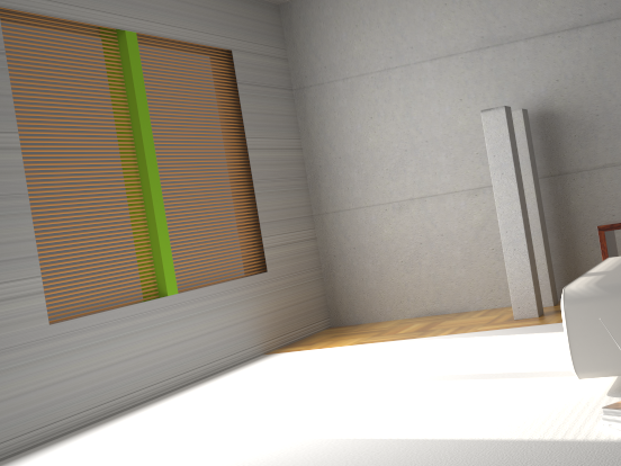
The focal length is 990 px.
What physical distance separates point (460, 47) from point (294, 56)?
5.44 feet

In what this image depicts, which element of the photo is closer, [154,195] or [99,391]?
[99,391]

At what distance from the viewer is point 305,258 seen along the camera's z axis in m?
9.29

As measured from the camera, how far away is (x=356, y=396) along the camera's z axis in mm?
5684

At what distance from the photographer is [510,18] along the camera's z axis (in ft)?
28.2

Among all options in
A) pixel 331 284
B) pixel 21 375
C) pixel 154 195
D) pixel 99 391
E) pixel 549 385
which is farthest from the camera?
pixel 331 284

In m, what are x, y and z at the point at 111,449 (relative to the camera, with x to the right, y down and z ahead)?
(-1.05, 1.15, 5.37)

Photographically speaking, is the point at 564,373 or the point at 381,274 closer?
the point at 564,373

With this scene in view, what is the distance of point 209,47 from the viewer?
8707 millimetres

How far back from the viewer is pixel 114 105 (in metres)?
7.29

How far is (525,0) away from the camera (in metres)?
8.54

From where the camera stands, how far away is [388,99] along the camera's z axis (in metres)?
9.15

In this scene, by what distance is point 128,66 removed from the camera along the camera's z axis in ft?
23.7

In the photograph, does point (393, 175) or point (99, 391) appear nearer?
point (99, 391)

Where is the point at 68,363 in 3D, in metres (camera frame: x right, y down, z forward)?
(-1.47, 0.79, 6.18)

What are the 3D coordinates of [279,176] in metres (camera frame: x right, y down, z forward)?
(-0.28, -0.52, 9.06)

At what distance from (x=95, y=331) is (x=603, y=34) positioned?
191 inches

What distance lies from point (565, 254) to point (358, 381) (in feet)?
10.3

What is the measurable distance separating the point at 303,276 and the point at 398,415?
4.31 m

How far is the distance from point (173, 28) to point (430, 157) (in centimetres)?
264

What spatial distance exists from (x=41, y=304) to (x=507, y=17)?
4808 mm

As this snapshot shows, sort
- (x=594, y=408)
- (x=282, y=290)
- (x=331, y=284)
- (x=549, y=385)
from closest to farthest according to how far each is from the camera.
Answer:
(x=594, y=408)
(x=549, y=385)
(x=282, y=290)
(x=331, y=284)

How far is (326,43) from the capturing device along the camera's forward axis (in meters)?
9.38
